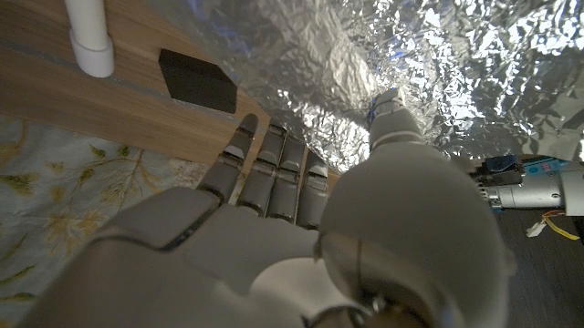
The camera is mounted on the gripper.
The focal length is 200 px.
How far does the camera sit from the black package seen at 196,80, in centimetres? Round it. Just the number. 26
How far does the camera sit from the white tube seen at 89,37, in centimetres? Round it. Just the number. 21
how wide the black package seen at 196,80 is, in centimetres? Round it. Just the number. 6
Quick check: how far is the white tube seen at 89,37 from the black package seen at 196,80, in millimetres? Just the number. 102
